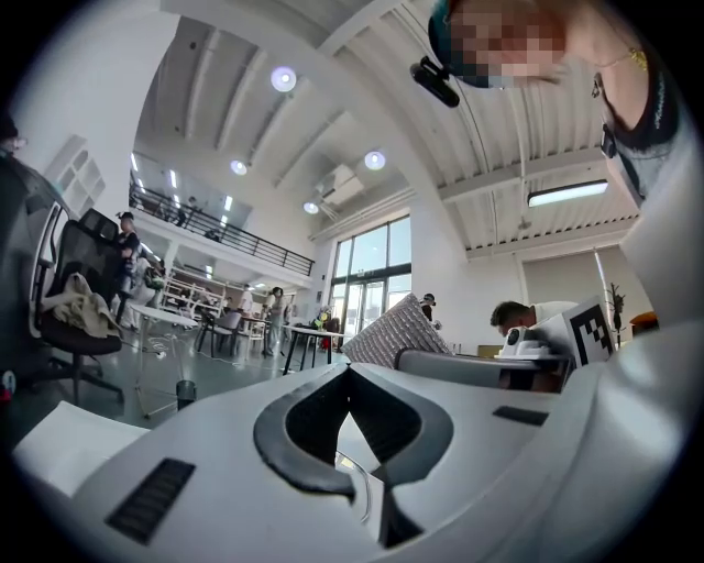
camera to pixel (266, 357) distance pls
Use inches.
110.2 in.

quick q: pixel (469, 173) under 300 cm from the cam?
Yes.

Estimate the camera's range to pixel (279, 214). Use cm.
630.1 cm.

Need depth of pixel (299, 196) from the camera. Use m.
6.496 m.

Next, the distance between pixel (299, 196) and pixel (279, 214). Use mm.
1174 mm.

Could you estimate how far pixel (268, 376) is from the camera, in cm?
191.0 cm.

